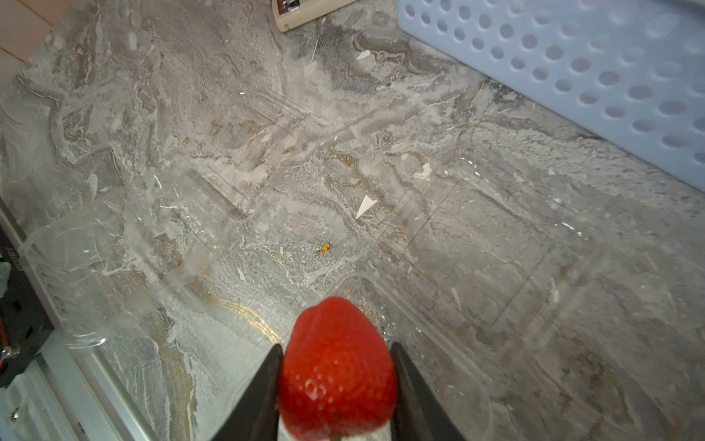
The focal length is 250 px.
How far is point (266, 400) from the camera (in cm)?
7.0
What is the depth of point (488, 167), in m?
0.18
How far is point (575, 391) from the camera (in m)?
0.14
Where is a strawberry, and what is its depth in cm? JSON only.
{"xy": [339, 377], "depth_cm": 7.4}
